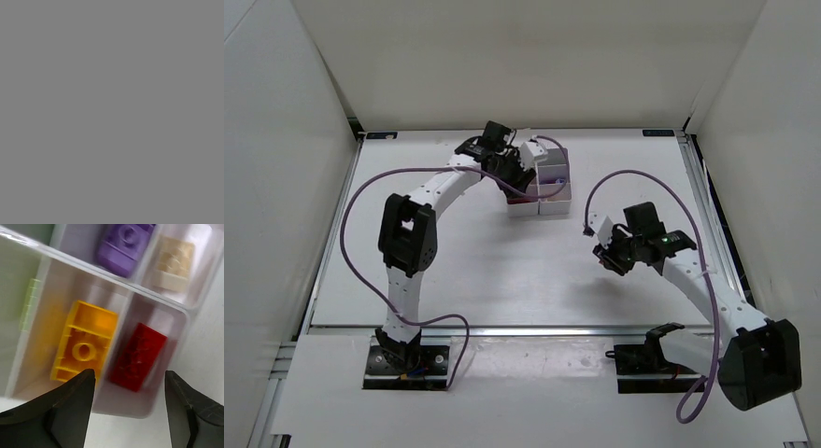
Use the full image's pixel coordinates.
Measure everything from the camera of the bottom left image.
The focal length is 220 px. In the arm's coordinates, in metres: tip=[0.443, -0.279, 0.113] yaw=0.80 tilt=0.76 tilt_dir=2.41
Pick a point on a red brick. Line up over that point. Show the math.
Red brick: pixel (138, 357)
Going straight down, the gripper lands at: (133, 358)
Error right in the picture ~ 0.004 m
Error up in the picture ~ 0.001 m
Picture right, in the arm's axes = (cos(yaw), sin(yaw)) = (cos(0.80), sin(0.80)) = (0.697, 0.717)
Picture up, in the arm's axes = (-sin(yaw), cos(yaw)) = (-0.717, 0.697)
Move = error right * picture right + error up * picture up = 0.004 * (0.697, 0.717) + 0.001 * (-0.717, 0.697) = (0.002, 0.004) m
Goal = tip + move = (0.443, -0.279) + (0.002, 0.004) = (0.445, -0.275) m
Distance to move = sqrt(0.002**2 + 0.004**2) = 0.004 m
Lined up before moving (within 0.02 m)? 0.004 < 0.02, so yes
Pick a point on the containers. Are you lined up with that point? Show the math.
Containers: pixel (183, 314)
Going straight down, the gripper lands at: (133, 358)
Error right in the picture ~ 0.039 m
Error up in the picture ~ 0.041 m
Picture right, in the arm's axes = (cos(yaw), sin(yaw)) = (cos(0.80), sin(0.80)) = (0.697, 0.717)
Picture up, in the arm's axes = (-sin(yaw), cos(yaw)) = (-0.717, 0.697)
Move = error right * picture right + error up * picture up = 0.039 * (0.697, 0.717) + 0.041 * (-0.717, 0.697) = (-0.002, 0.057) m
Goal = tip + move = (0.443, -0.279) + (-0.002, 0.057) = (0.441, -0.222) m
Distance to move = sqrt((-0.002)**2 + 0.057**2) = 0.057 m
Lined up (within 0.02 m)? 0.057 >= 0.02, so no
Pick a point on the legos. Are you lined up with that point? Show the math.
Legos: pixel (84, 349)
Going straight down, the gripper lands at: (133, 358)
Error right in the picture ~ -0.031 m
Error up in the picture ~ 0.016 m
Picture right, in the arm's axes = (cos(yaw), sin(yaw)) = (cos(0.80), sin(0.80)) = (0.697, 0.717)
Picture up, in the arm's axes = (-sin(yaw), cos(yaw)) = (-0.717, 0.697)
Move = error right * picture right + error up * picture up = -0.031 * (0.697, 0.717) + 0.016 * (-0.717, 0.697) = (-0.033, -0.011) m
Goal = tip + move = (0.443, -0.279) + (-0.033, -0.011) = (0.410, -0.290) m
Distance to move = sqrt((-0.033)**2 + (-0.011)**2) = 0.035 m
Lined up (within 0.02 m)? 0.035 >= 0.02, so no
